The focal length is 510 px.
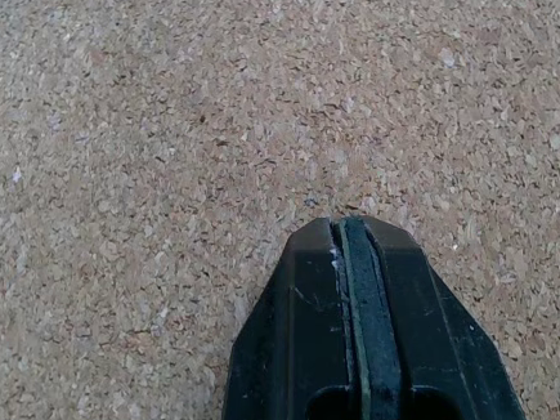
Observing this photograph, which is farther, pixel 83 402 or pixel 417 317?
pixel 83 402

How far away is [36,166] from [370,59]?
84mm

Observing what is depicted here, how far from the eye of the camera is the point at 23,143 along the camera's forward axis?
126 mm

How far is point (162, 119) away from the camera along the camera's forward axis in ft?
0.399

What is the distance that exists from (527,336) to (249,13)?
0.097 m

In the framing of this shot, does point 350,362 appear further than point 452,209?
No

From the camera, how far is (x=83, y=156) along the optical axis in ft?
0.401

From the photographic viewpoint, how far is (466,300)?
0.325 feet

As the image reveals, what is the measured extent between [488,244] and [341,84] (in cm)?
4.8

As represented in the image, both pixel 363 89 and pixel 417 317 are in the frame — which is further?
pixel 363 89

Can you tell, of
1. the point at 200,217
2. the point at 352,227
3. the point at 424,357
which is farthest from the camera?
the point at 200,217

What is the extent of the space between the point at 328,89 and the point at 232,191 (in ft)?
0.107

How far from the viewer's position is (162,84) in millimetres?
124

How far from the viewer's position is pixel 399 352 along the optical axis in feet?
0.204

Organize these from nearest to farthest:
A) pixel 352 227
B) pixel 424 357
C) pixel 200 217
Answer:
pixel 424 357 < pixel 352 227 < pixel 200 217

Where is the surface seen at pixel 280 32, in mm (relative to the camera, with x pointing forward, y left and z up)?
(124, 0, 44)

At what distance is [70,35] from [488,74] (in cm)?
10.6

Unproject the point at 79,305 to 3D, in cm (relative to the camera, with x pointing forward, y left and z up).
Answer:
(11.2, 4.3, -2.1)

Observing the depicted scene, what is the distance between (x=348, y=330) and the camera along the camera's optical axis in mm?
65

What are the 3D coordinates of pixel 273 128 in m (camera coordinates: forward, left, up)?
(0.116, 0.001, 0.019)

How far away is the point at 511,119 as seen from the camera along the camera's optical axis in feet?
0.354

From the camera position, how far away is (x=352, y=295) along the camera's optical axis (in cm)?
7.1
